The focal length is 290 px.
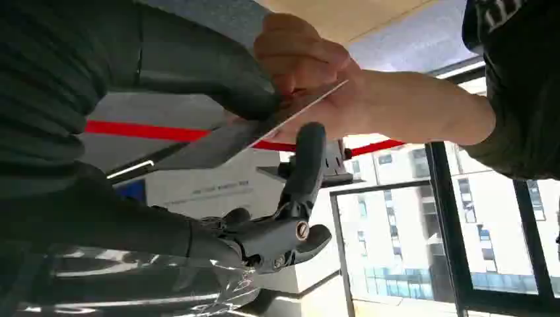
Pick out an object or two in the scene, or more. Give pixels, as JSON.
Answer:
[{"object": "white board", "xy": [210, 191]}]

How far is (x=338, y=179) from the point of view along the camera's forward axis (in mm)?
1249
